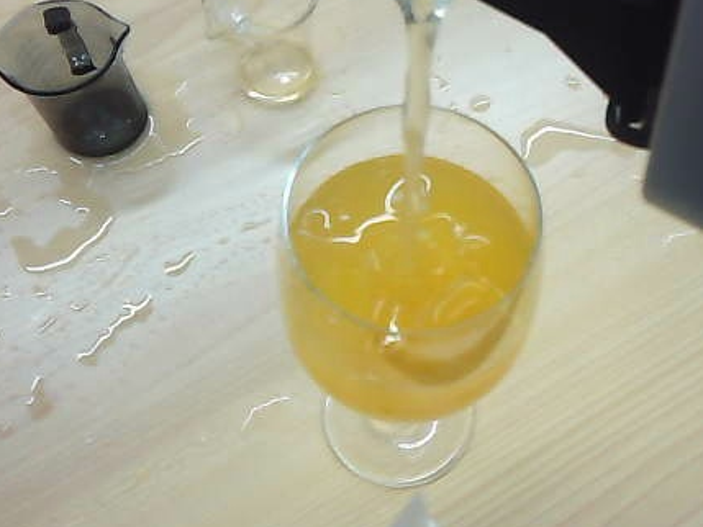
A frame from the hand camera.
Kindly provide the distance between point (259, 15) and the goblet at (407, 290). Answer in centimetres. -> ~32.3cm
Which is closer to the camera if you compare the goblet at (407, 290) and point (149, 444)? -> The goblet at (407, 290) is nearer.
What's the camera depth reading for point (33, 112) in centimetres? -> It's roughly 44.1cm from the lens.
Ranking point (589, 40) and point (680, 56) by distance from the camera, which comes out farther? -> Point (589, 40).
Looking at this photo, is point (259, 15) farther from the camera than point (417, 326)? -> Yep.
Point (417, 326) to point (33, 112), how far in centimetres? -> My estimate is 33.3cm.
